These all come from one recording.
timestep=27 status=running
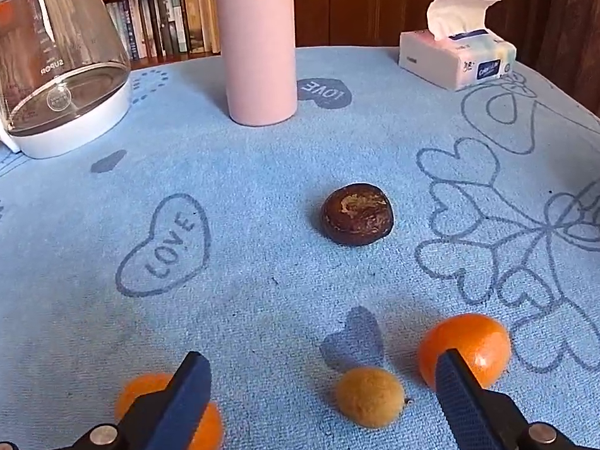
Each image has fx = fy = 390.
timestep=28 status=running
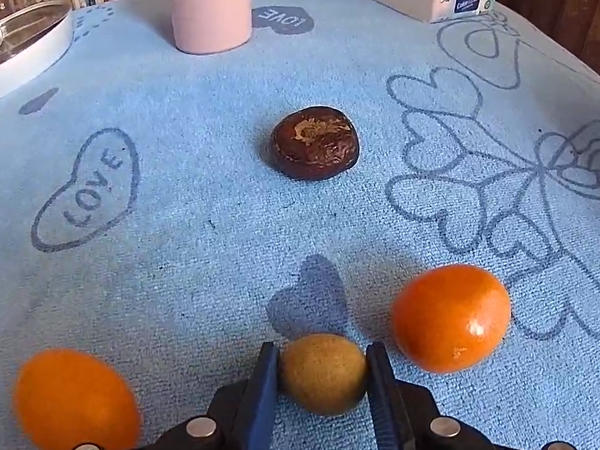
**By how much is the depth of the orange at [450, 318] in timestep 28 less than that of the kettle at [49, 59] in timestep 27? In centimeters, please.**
14.2

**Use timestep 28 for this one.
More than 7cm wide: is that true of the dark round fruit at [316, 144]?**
no

